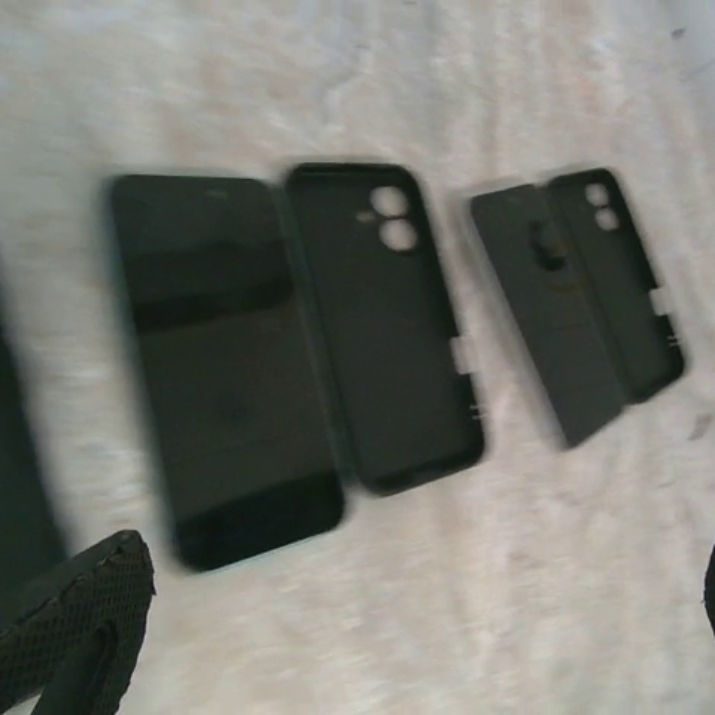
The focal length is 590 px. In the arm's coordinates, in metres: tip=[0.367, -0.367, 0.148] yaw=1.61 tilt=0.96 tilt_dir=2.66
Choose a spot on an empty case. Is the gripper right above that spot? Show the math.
Empty case: pixel (379, 321)
Going straight down, the gripper lands at: (201, 555)
Gap right in the image ~ 0.068 m
Gap up in the image ~ 0.102 m
Image right, in the arm's axes = (cos(yaw), sin(yaw)) = (cos(1.61), sin(1.61)) = (-0.039, 0.999)
Image up, in the arm's axes = (-sin(yaw), cos(yaw)) = (-0.999, -0.039)
Move = gap right * image right + gap up * image up = 0.068 * (-0.039, 0.999) + 0.102 * (-0.999, -0.039) = (-0.105, 0.064) m
Target = tip + move = (0.367, -0.367) + (-0.105, 0.064) = (0.262, -0.303) m
Length of the move = sqrt((-0.105)**2 + 0.064**2) = 0.123 m
Lined up (within 0.02 m)? 0.123 >= 0.02, so no
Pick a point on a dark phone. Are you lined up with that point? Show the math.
Dark phone: pixel (222, 373)
Going straight down, the gripper lands at: (201, 555)
Gap right in the image ~ 0.000 m
Gap up in the image ~ 0.064 m
Image right, in the arm's axes = (cos(yaw), sin(yaw)) = (cos(1.61), sin(1.61)) = (-0.039, 0.999)
Image up, in the arm's axes = (-sin(yaw), cos(yaw)) = (-0.999, -0.039)
Move = gap right * image right + gap up * image up = 0.000 * (-0.039, 0.999) + 0.064 * (-0.999, -0.039) = (-0.064, -0.002) m
Target = tip + move = (0.367, -0.367) + (-0.064, -0.002) = (0.303, -0.369) m
Length of the move = sqrt((-0.064)**2 + (-0.002)**2) = 0.064 m
Lined up (within 0.02 m)? 0.064 >= 0.02, so no
